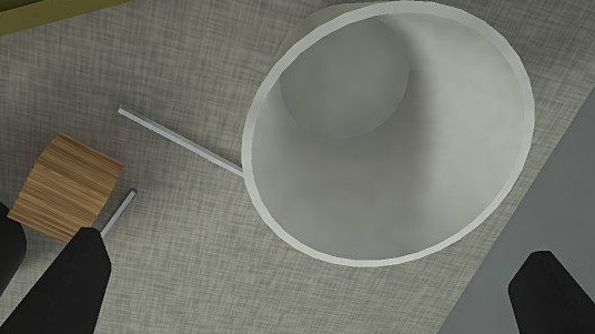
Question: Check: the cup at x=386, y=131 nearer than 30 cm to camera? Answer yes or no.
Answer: yes

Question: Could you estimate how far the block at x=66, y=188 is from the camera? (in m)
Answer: I'd estimate 0.190 m.

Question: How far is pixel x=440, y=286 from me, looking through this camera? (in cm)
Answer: It's about 28.2 cm away.

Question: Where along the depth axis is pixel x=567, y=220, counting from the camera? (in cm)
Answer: Roughly 27.0 cm.

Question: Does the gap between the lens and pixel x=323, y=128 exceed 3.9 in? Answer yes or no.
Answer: yes

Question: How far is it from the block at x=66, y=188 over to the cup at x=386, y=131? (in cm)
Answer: I get 14.2 cm.

